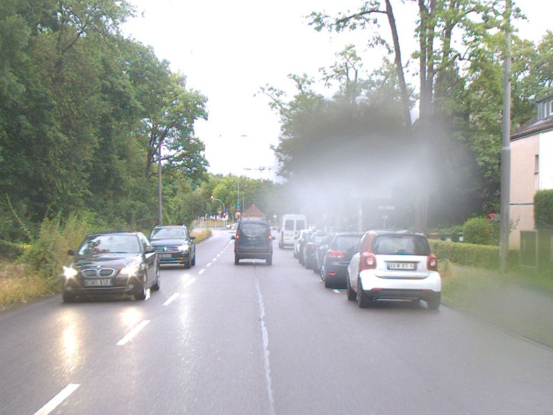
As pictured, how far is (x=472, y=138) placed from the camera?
59.0 metres

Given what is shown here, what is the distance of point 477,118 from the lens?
6354cm

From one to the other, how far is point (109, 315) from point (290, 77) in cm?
4835

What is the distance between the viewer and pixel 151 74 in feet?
242

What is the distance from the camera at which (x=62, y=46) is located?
4766 centimetres

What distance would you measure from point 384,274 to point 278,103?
43.7m

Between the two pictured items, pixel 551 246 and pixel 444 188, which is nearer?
pixel 551 246

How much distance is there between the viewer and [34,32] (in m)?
42.3

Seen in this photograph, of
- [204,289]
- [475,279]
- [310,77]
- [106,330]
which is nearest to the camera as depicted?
[106,330]

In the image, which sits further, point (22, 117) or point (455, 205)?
point (455, 205)

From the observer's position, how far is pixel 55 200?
46270mm

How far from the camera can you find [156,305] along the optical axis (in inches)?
676

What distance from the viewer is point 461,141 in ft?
194

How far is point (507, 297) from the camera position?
15353 millimetres

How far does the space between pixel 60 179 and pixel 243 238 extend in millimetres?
13040

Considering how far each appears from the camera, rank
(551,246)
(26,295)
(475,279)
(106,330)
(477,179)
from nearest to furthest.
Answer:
(106,330) → (475,279) → (26,295) → (551,246) → (477,179)

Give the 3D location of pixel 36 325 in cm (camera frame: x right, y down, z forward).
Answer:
(-384, 181, 1376)

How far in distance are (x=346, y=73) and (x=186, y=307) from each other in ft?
123

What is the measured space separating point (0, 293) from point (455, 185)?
45.7 meters

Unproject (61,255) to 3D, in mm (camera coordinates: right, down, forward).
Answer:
(-5396, 1136, 21609)

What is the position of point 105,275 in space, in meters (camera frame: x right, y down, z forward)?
(-3.70, 1.40, 18.62)

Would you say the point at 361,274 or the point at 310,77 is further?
the point at 310,77

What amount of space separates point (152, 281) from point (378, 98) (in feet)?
116
